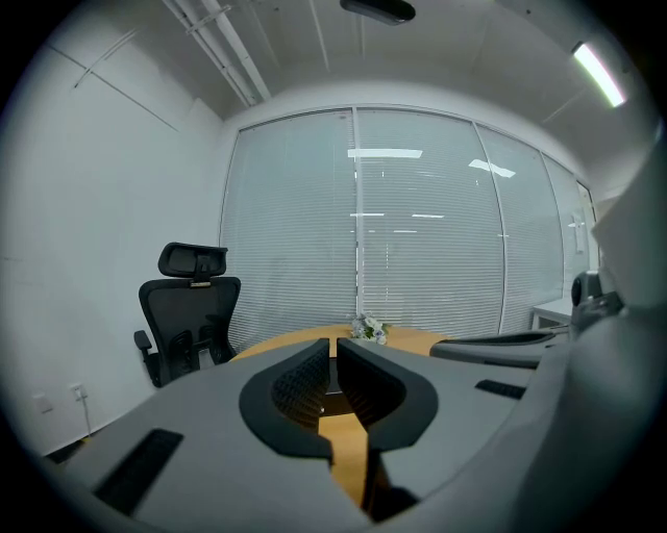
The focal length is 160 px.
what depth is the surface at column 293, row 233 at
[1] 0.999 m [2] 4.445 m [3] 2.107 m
1
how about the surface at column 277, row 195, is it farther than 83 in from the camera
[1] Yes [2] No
2
